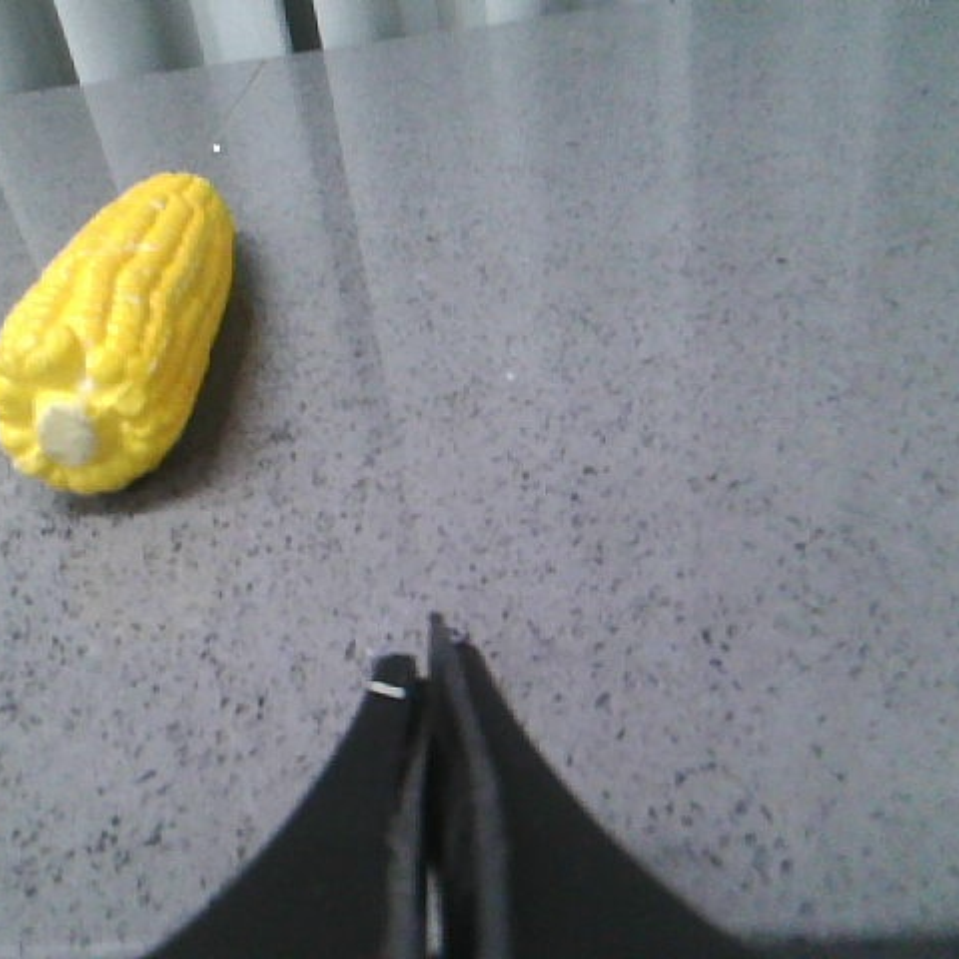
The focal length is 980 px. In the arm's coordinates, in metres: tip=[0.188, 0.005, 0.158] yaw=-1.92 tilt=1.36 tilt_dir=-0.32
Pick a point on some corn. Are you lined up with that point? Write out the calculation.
Corn: at (110, 328)
Going straight down, the gripper lands: below the picture
Offset right in the picture ≈ -0.077 m
Offset up in the picture ≈ 0.135 m
Picture right, in the arm's axes = (cos(yaw), sin(yaw)) = (cos(-1.92), sin(-1.92)) = (-0.342, -0.940)
Picture up, in the arm's axes = (-sin(yaw), cos(yaw)) = (0.940, -0.342)
Move = offset right × picture right + offset up × picture up = -0.077 × (-0.342, -0.940) + 0.135 × (0.940, -0.342) = (0.153, 0.026) m
Goal = tip + move = (0.188, 0.005) + (0.153, 0.026) = (0.341, 0.031) m
Distance to move = √(0.153² + 0.026²) = 0.155 m
Lined up (within 0.02 m)? 0.155 ≥ 0.02, so no
